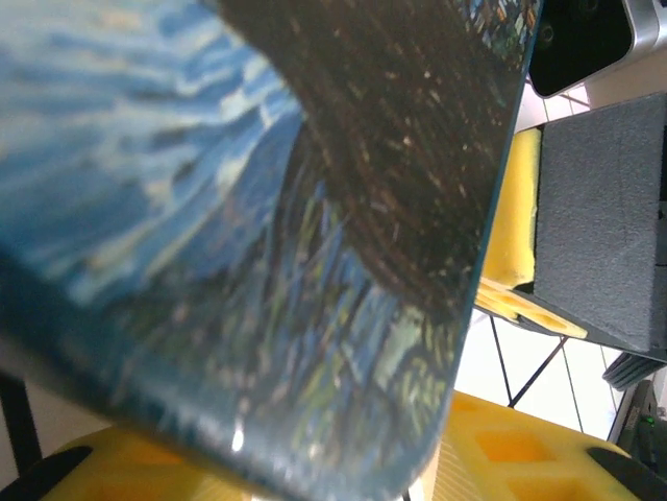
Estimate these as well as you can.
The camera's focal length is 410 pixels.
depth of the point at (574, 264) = 9.3 centimeters
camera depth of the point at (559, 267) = 9.3 centimeters
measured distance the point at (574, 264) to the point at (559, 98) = 38.2 centimeters
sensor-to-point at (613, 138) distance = 9.4 centimeters
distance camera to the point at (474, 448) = 6.5 centimeters
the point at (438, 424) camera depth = 7.0 centimeters
